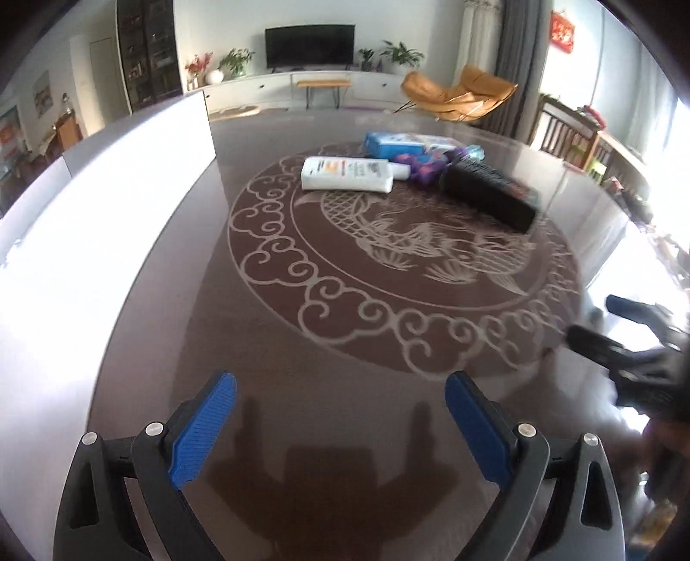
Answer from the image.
**I want to know how far the spot at [361, 83] is from the camera.
[A] 86.9 centimeters
[B] 198.0 centimeters
[C] 298.9 centimeters
[D] 131.2 centimeters**
[B] 198.0 centimeters

**Is the spot at [256, 519] or the spot at [159, 386] the nearer one?
[A] the spot at [256, 519]
[B] the spot at [159, 386]**
[A] the spot at [256, 519]

**The spot at [378, 282] is how far from the camera?
[A] 8.7 centimeters
[B] 35.7 centimeters
[C] 17.6 centimeters**
[C] 17.6 centimeters

**Camera-wise, the spot at [426, 379] or the spot at [294, 459], which is closer?
[A] the spot at [426, 379]
[B] the spot at [294, 459]**
[B] the spot at [294, 459]

